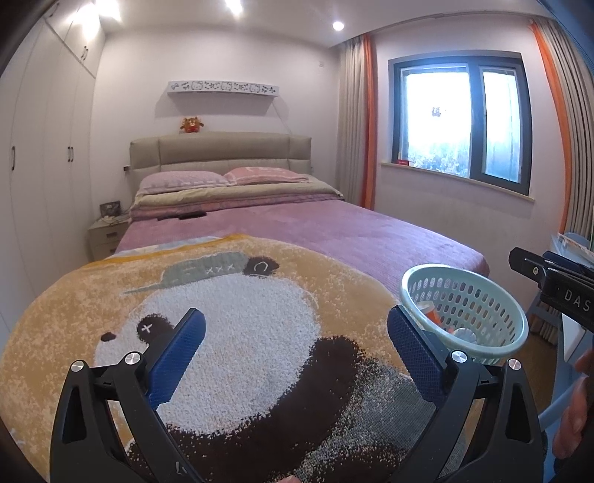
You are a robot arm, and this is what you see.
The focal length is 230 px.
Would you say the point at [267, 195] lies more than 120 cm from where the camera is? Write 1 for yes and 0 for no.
1
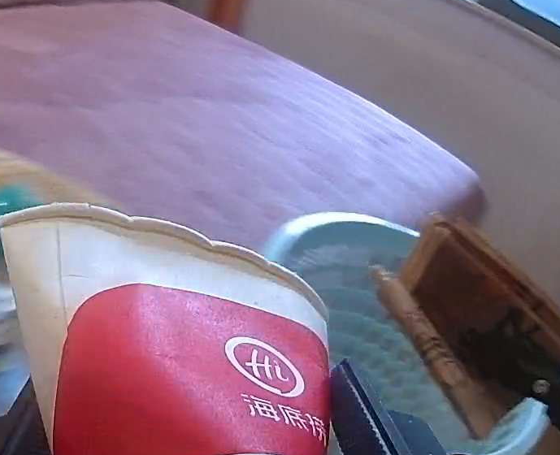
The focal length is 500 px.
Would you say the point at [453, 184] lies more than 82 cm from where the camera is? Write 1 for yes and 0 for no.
1
